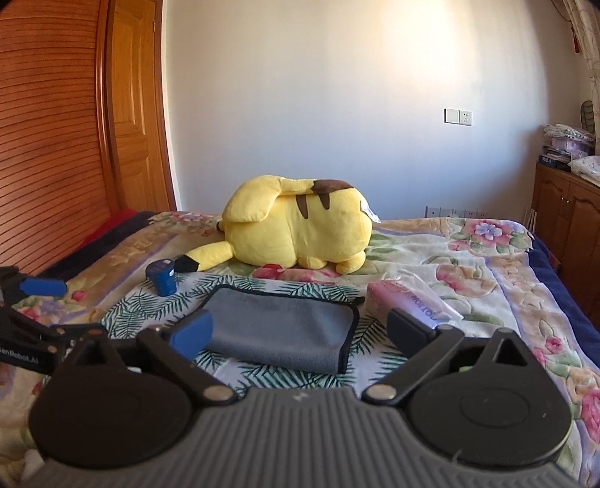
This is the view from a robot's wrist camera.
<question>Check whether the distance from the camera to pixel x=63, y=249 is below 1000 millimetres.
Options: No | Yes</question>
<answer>Yes</answer>
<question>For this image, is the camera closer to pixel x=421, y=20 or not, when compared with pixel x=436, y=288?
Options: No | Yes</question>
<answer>No</answer>
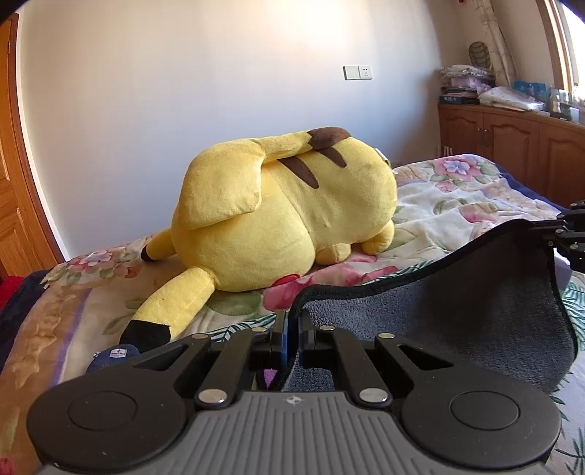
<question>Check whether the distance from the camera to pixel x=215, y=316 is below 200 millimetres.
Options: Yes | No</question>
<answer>No</answer>
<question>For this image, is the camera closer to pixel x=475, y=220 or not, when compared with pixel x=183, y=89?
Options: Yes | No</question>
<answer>Yes</answer>
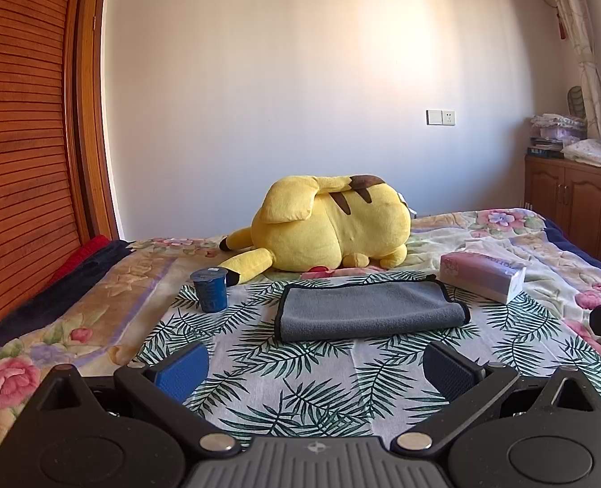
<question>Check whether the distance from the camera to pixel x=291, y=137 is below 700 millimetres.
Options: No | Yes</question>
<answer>No</answer>
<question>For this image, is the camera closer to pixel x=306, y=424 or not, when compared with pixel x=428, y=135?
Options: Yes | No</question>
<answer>Yes</answer>
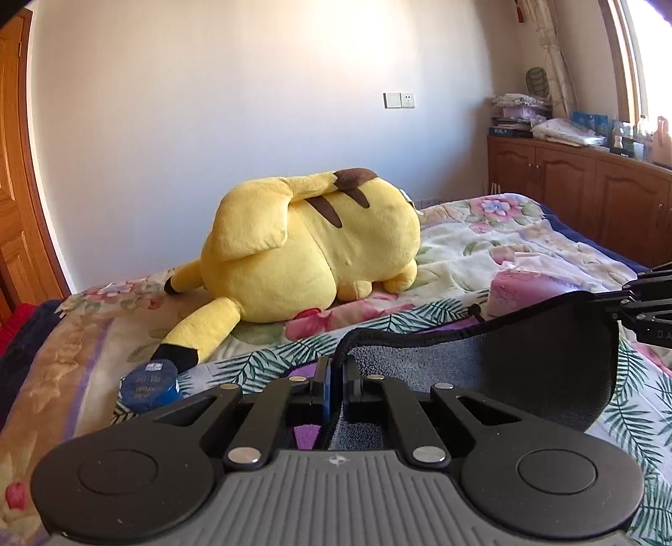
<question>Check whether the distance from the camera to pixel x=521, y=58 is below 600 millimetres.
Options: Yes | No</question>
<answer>No</answer>
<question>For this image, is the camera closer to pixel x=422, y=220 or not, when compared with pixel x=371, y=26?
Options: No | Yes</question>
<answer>Yes</answer>
